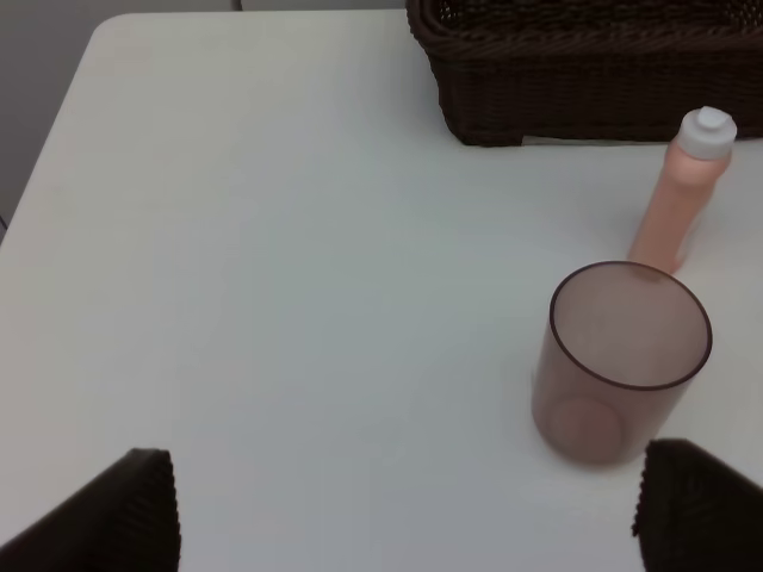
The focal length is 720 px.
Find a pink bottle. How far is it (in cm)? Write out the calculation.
Pixel: (680, 197)
Endpoints: (659, 177), (708, 201)
Size in pixels = √((708 − 659)² + (201 − 177)²) = 55 px
Actual size ≈ 3.0 cm
Depth = focal length × actual size / size in pixels = 720 × 3.0 / 55 = 39.3 cm
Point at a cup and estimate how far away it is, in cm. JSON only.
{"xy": [620, 359], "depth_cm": 38.8}
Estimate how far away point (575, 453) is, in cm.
37.4
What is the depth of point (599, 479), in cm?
37.7
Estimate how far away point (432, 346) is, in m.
0.435
